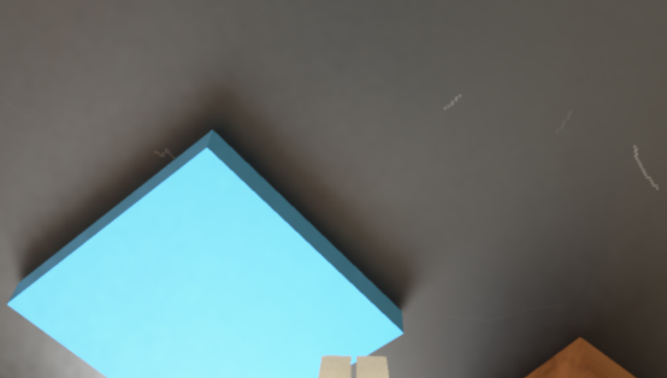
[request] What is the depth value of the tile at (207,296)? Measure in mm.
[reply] ~200 mm
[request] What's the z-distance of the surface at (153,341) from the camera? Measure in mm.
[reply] ~209 mm
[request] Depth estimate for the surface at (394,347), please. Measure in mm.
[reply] ~219 mm
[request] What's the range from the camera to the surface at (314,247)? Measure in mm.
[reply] ~192 mm
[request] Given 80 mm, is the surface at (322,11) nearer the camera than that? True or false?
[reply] false
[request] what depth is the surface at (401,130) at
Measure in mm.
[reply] ~184 mm
